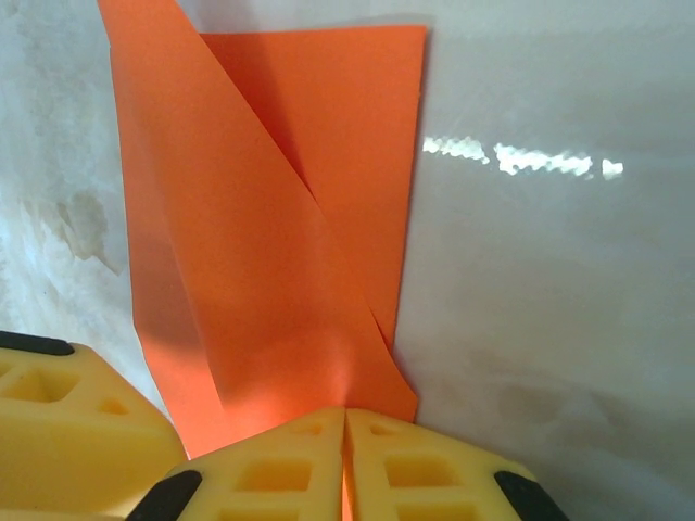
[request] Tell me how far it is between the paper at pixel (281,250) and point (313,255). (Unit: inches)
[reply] approx. 0.3in
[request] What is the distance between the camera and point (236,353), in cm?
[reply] approx. 10.1cm
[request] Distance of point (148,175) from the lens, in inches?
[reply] approx. 4.4in
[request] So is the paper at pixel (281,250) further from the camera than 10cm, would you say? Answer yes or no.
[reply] no
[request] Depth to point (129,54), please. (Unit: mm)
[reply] approx. 88mm
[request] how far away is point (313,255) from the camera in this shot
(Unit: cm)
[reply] approx. 8.4cm
